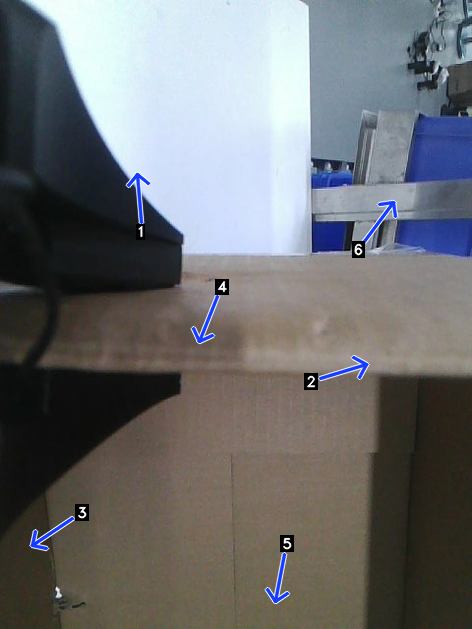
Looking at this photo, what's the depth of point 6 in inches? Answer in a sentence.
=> I'd say 29.6 in.
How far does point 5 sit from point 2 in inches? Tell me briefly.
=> Just about 14.4 in.
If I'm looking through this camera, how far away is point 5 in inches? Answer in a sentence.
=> It's 14.7 in away.
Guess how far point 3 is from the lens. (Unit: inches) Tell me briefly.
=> Roughly 13.3 in from the viewpoint.
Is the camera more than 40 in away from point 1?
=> no
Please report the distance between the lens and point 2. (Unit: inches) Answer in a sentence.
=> I'd say 3.1 in.
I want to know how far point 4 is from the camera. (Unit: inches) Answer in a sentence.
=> I'd estimate 3.1 in.
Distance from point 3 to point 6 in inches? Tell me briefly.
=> 25.1 in or so.
